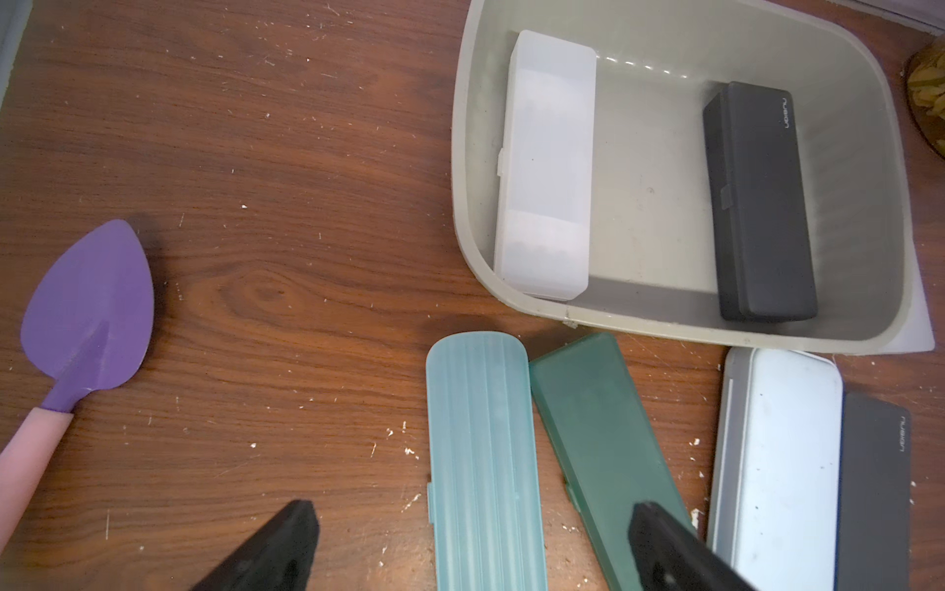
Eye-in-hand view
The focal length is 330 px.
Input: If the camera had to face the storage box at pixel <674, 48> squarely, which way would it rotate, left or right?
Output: right
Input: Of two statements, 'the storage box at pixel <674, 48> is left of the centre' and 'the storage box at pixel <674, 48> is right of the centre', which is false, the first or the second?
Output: the first
